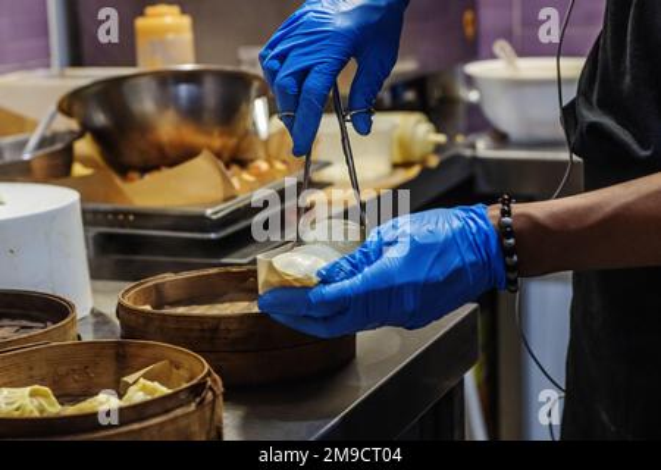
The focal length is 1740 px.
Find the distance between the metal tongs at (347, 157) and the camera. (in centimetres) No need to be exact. It's about 148 centimetres away.
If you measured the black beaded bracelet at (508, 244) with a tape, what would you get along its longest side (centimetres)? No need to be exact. I make the black beaded bracelet at (508, 244) about 8 centimetres.
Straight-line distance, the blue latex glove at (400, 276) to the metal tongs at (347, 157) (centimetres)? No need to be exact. Roughly 14 centimetres in a straight line.
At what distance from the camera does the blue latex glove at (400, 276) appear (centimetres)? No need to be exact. The blue latex glove at (400, 276) sits about 139 centimetres away.
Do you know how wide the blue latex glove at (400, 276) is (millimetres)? 85 millimetres wide.
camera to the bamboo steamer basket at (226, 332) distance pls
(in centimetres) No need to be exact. 142 centimetres, roughly.
